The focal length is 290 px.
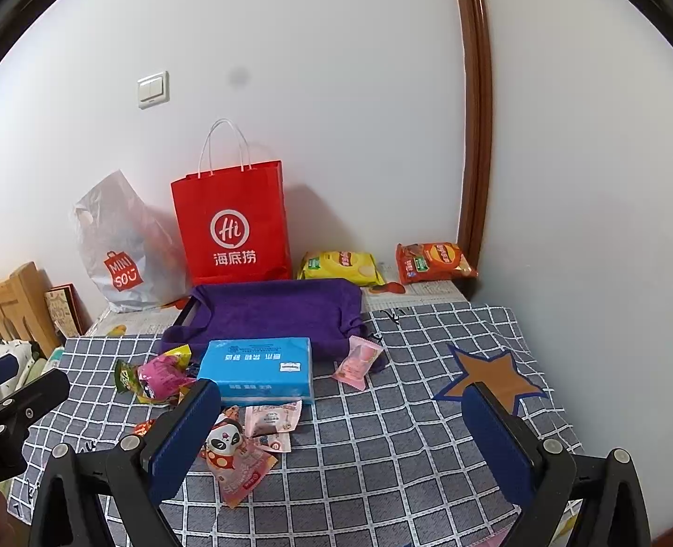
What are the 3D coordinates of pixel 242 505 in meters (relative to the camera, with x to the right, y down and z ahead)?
(-0.106, 0.248, 0.227)

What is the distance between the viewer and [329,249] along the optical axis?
29.33 inches

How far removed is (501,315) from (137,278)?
31.28 inches

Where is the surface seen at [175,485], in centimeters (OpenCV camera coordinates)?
(-4.9, 6.2, 5.9)

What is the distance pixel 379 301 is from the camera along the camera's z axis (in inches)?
23.43

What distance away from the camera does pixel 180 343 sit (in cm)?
41.9

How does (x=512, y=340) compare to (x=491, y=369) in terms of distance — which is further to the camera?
(x=512, y=340)

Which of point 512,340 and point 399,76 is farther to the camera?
point 399,76

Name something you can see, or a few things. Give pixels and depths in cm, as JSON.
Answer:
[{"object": "blue tissue pack", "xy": [258, 368], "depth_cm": 35.1}, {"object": "white plastic bag", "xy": [117, 248], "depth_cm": 48.7}, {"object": "red paper bag", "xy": [235, 225], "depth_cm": 55.9}, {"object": "pink panda packet", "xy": [235, 455], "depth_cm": 24.3}, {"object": "purple cloth-covered box", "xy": [274, 309], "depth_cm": 56.4}]

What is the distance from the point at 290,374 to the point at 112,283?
20.18 inches

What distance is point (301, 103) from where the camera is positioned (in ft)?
1.919

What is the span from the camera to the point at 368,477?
262 mm

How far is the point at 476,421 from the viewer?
0.086 metres

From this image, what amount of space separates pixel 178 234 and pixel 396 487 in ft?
2.377

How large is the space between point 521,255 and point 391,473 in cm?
52.7

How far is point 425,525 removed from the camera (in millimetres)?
203

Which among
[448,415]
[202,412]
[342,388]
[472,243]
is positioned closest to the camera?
[202,412]

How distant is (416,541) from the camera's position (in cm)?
18.7
